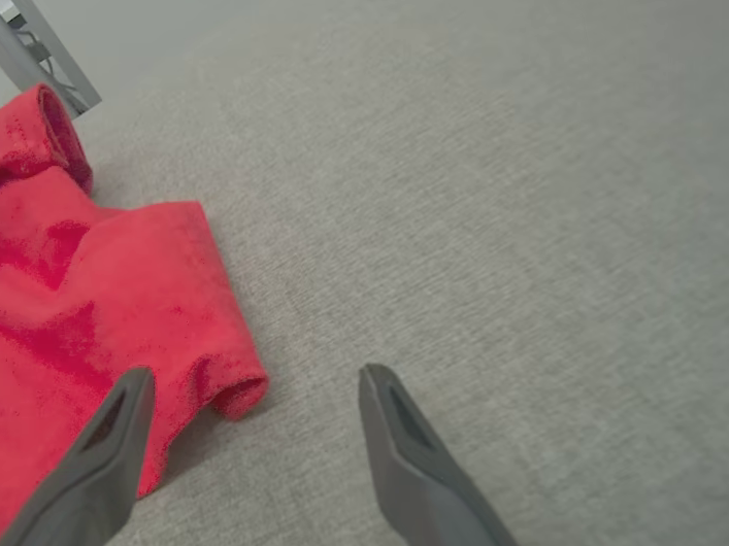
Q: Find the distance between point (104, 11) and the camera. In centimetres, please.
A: 54.5 centimetres
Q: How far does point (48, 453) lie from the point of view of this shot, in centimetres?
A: 12.7 centimetres
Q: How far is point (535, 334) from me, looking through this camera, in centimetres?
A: 12.7 centimetres
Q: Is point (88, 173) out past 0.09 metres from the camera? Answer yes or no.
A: Yes
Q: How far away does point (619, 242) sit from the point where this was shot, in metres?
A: 0.139 metres
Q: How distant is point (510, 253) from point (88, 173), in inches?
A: 7.1 inches
